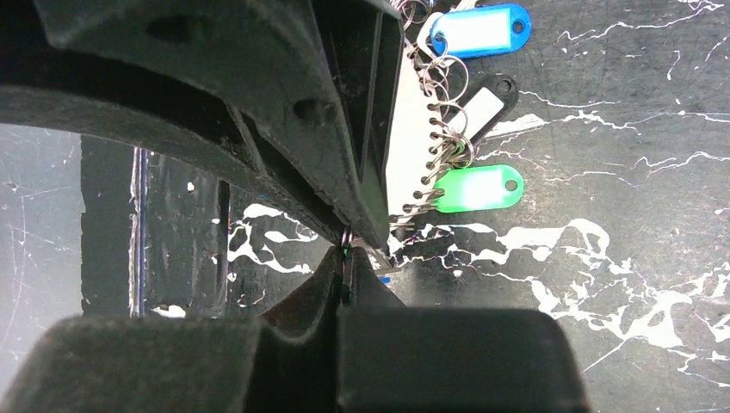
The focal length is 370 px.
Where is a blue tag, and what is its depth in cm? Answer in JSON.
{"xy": [485, 30], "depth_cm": 18.2}
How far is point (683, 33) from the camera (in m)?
0.17
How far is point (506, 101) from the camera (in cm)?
18.9
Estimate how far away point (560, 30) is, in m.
0.18
